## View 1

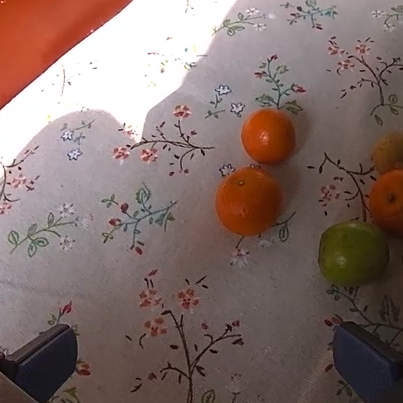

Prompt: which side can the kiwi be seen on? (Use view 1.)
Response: right

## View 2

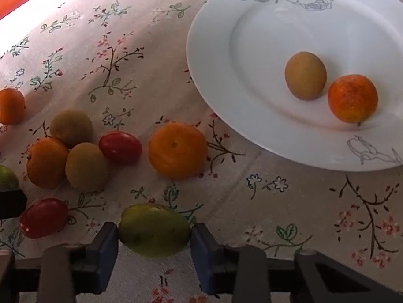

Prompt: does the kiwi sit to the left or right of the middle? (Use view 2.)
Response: left

